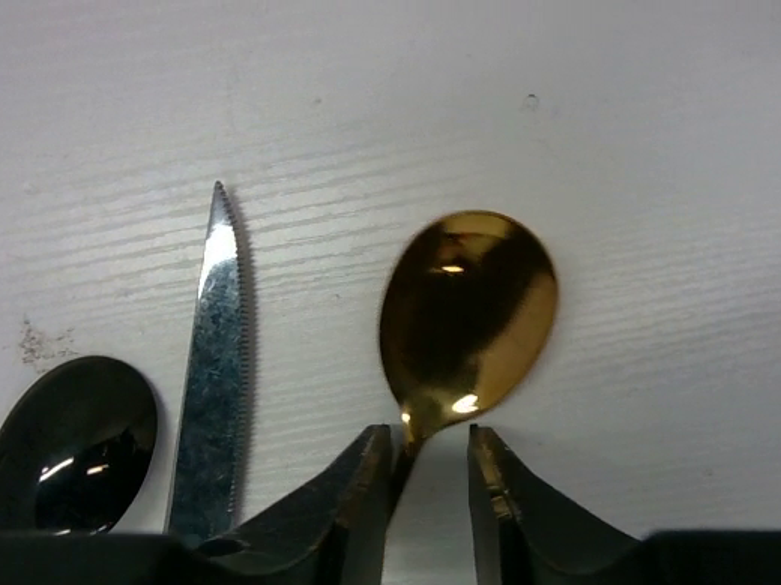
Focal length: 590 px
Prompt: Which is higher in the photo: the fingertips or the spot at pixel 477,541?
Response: In the photo, the fingertips appear higher than the spot at pixel 477,541.

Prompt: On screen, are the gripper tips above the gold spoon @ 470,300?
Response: No.

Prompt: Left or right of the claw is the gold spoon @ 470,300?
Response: Looks like right.

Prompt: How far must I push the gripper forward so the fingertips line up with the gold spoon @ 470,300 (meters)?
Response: 0.021 meters or so.

